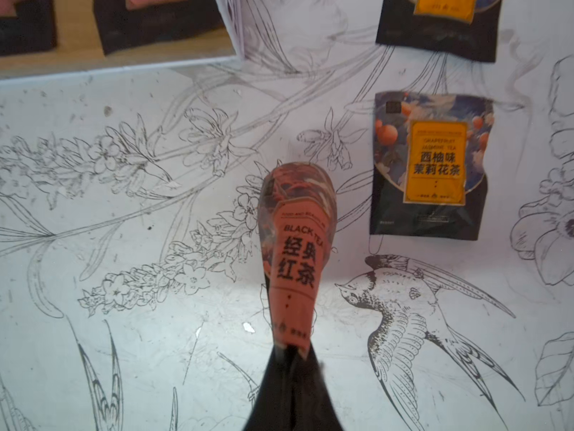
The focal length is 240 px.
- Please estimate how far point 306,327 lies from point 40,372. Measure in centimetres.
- 20.3 cm
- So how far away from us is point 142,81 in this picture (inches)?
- 6.3 in
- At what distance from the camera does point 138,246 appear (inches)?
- 6.4 in
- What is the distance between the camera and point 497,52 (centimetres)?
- 15.9 cm
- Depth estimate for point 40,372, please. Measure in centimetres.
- 16.7 cm
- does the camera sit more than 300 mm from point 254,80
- No
